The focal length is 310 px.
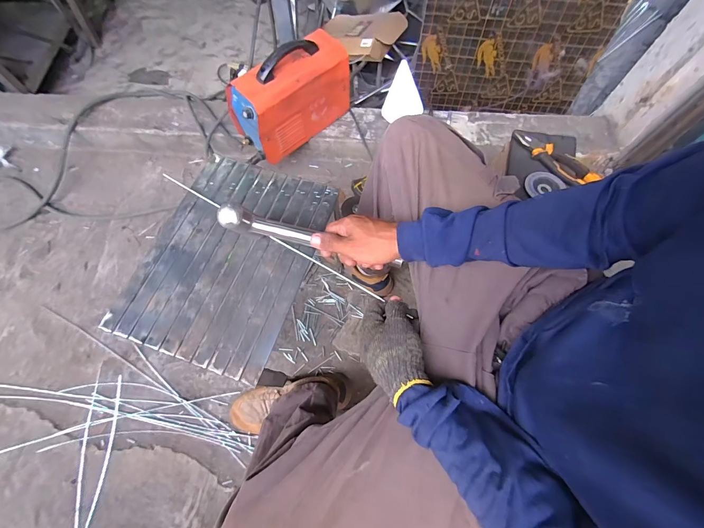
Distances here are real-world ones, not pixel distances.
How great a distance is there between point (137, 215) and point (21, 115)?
1.541 feet

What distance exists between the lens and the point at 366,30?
4.377 ft

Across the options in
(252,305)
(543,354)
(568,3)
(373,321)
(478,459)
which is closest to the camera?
(478,459)

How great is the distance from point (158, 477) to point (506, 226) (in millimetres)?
895

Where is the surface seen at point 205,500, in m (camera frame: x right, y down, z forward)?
(-0.328, 0.533, 0.696)

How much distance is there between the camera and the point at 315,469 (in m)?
0.34

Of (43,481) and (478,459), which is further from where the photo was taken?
(43,481)

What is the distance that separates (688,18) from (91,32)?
244.2cm

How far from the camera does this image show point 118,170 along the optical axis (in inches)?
40.74

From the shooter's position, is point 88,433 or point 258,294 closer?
point 258,294

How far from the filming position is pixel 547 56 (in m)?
0.95

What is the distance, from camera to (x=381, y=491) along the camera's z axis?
0.33 metres

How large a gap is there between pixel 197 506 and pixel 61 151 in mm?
1182

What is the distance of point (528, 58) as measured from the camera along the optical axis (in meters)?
0.96

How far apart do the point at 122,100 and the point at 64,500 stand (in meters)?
1.13

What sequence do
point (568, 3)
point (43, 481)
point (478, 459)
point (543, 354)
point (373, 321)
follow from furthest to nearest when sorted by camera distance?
1. point (568, 3)
2. point (43, 481)
3. point (373, 321)
4. point (543, 354)
5. point (478, 459)

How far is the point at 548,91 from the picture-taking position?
1017 millimetres

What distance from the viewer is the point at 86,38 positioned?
1.62 m

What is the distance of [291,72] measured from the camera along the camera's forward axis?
799mm

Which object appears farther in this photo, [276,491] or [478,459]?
[276,491]

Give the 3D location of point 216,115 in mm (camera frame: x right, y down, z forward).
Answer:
(-427, -468, 979)

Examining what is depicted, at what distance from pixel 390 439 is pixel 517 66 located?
113.9cm

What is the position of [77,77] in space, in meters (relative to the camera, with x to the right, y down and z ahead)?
(-1.389, -0.947, 1.570)
